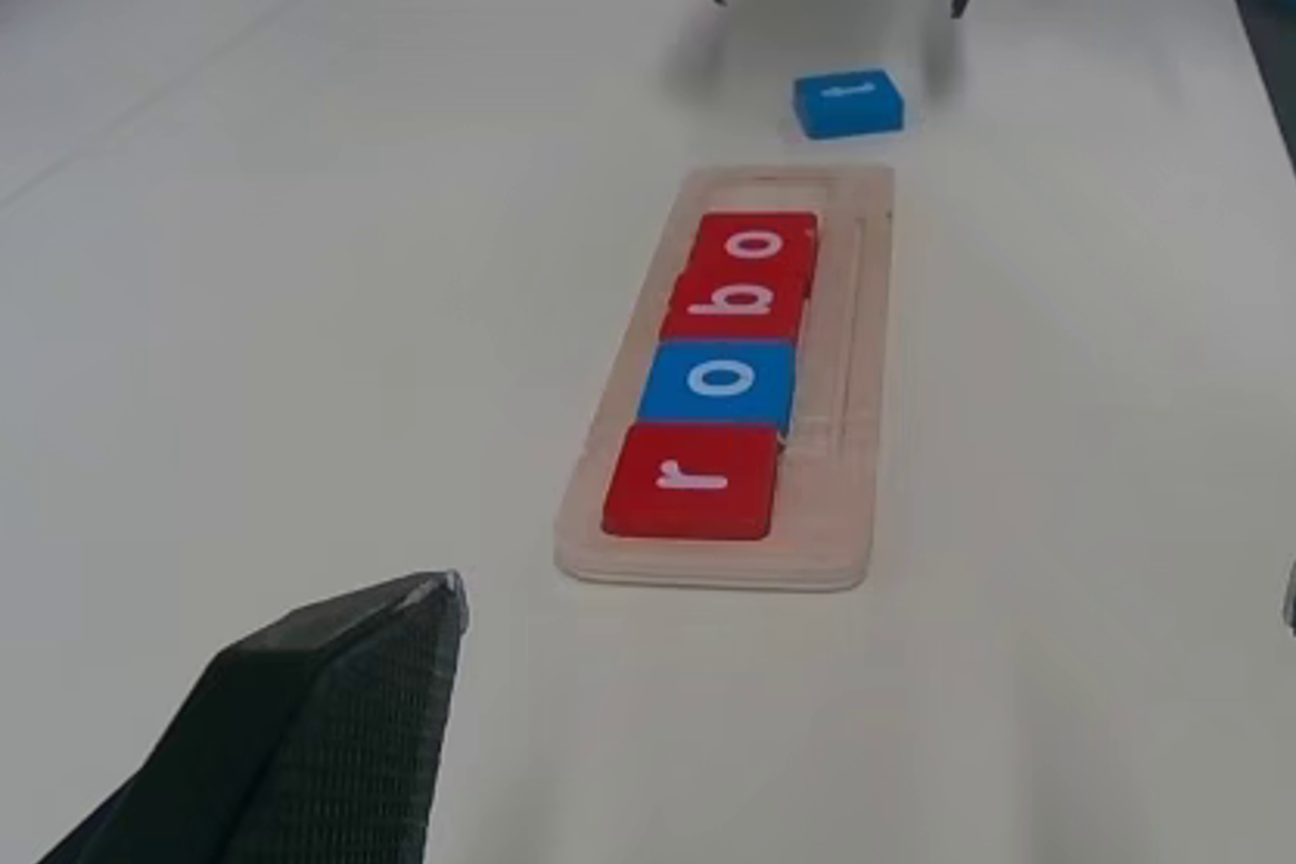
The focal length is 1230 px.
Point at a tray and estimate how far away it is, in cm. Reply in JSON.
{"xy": [713, 560], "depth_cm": 23.7}
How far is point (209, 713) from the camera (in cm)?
7.2
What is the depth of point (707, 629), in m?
0.23
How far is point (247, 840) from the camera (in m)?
0.07
